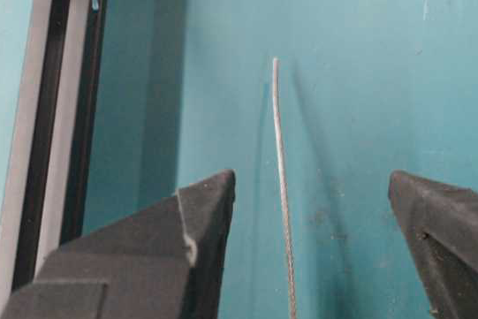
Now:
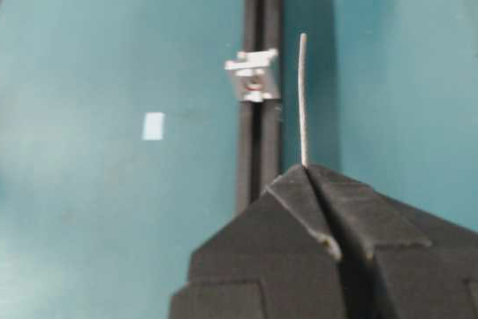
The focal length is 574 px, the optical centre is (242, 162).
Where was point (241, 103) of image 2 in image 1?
out of view
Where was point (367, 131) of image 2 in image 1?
[220, 31]
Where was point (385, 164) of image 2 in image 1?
[238, 78]
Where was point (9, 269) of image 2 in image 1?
out of view
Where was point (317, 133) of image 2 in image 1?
[156, 28]
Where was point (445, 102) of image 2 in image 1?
[322, 2]
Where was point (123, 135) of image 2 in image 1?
out of view
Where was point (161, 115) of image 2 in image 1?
out of view
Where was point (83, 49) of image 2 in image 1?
out of view
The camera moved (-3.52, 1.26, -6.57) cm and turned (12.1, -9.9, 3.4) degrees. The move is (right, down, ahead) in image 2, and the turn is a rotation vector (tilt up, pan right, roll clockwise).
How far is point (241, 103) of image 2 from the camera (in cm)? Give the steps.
In image 1: out of view, so can't triangulate
Depth ~ 27.8 cm
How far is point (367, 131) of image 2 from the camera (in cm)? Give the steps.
In image 1: (220, 31)
Lens distortion: small
Without the rotation = (220, 31) rotated by (-12.1, 9.9, -3.4) degrees = (315, 153)
Shift in x = 315 - 367 = -52 px
Pixels from centre = 315 - 242 = 73 px
Depth = (focal length * move right - pixels from centre * move ahead) / shift = (574 * (-3.52) - 73 * (-6.57)) / (-52) = (-2020.48 - (-479.61)) / (-52) = -1540.87 / (-52) = 29.6 cm
